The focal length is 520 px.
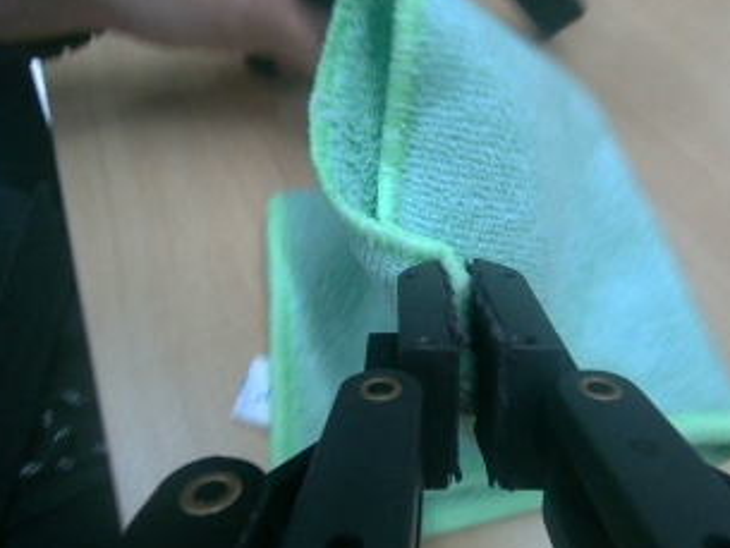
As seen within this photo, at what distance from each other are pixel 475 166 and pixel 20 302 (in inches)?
8.23

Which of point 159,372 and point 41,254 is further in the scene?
point 41,254

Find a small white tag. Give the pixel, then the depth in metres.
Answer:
[254, 393], 0.175 metres

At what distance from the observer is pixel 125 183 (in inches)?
9.42

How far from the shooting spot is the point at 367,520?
5.0cm

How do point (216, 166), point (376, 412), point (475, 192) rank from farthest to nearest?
point (216, 166) > point (475, 192) > point (376, 412)

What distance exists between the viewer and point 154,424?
175 mm

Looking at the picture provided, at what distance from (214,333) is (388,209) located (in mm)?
90

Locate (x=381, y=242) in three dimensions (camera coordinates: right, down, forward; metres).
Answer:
(0.004, -0.007, 0.123)

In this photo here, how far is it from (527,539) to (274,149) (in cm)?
18.2

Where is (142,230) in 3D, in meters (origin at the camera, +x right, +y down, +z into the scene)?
(-0.091, -0.018, 0.222)

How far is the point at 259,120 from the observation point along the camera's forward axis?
248mm

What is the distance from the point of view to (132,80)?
0.921 ft

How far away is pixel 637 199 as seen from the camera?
0.188m

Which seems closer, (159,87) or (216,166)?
(216,166)

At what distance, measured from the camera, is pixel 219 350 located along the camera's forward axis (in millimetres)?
186

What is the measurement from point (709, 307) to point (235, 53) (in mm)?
251

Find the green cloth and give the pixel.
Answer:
(503, 178)

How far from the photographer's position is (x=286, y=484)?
6.1 centimetres
